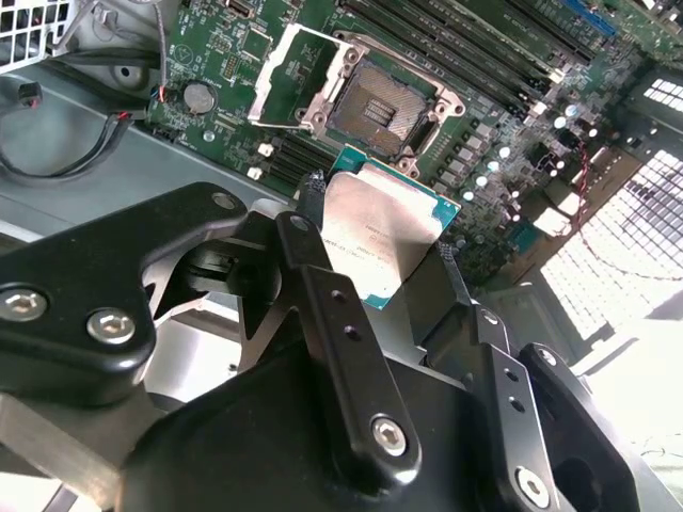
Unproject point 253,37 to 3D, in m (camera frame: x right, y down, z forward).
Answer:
(-0.056, -0.138, 0.270)

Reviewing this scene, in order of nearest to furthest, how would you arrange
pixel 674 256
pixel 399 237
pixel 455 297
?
pixel 455 297 < pixel 399 237 < pixel 674 256

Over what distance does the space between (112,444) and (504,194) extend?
1.057ft

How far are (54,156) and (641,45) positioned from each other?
351 mm

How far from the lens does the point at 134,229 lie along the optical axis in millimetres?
84

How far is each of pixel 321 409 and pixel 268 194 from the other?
0.268 metres

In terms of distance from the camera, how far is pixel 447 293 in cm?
13.5

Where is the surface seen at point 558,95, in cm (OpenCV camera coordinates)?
(14.9, -10.7, 28.6)

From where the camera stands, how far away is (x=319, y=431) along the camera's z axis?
0.068 metres

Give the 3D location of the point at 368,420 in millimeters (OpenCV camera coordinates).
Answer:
(4, 26, 65)

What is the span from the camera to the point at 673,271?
0.763 ft

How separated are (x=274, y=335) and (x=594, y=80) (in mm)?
294

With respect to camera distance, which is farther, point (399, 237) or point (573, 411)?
point (399, 237)

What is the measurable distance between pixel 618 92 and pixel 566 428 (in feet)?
0.899

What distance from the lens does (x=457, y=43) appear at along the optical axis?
0.267 meters

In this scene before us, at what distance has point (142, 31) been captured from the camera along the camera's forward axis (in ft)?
0.933

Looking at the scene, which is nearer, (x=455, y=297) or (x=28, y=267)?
(x=28, y=267)

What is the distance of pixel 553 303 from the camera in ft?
0.980

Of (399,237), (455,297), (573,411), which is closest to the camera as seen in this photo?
(573,411)

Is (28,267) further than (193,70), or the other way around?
(193,70)

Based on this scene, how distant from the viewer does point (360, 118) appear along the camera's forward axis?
294mm

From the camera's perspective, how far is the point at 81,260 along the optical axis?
7.3 centimetres

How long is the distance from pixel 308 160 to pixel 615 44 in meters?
0.215
